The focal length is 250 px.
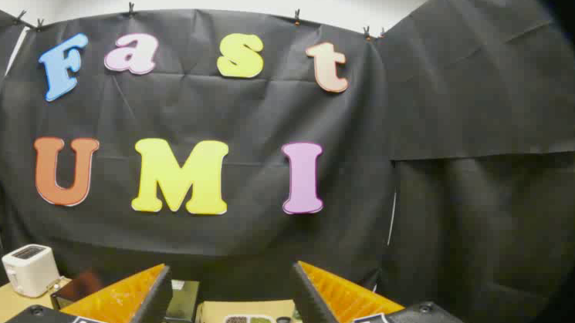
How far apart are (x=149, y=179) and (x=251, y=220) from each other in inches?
16.49

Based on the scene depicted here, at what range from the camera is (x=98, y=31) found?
2.346ft

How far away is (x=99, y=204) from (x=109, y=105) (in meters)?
0.439

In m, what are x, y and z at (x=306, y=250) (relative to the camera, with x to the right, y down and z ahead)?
(0.094, 0.409, 0.959)

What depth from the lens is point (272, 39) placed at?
3.245 feet

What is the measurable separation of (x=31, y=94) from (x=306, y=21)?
1.324 metres

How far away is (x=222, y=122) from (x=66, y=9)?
45.41 inches

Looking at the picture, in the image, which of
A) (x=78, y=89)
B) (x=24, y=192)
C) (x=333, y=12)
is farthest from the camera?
(x=333, y=12)

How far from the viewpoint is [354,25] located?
1159mm

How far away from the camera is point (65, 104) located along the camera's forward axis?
654 millimetres

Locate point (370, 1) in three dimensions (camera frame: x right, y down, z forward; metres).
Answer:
(0.639, -1.171, 1.239)

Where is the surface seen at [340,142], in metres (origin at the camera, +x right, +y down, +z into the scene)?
(0.227, -0.091, 1.023)

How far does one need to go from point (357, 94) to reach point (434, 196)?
23.43 inches

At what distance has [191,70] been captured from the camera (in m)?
0.866

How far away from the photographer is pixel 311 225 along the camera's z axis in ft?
3.186

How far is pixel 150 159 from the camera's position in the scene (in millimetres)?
797

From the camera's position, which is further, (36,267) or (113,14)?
(113,14)

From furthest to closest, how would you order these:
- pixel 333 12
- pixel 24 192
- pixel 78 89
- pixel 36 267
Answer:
pixel 333 12 > pixel 78 89 > pixel 24 192 > pixel 36 267

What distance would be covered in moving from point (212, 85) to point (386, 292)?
51.85 inches

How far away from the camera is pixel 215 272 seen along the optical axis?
2.739ft

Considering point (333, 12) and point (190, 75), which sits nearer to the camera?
point (190, 75)

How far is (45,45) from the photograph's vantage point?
560 millimetres

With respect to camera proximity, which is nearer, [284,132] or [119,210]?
[119,210]
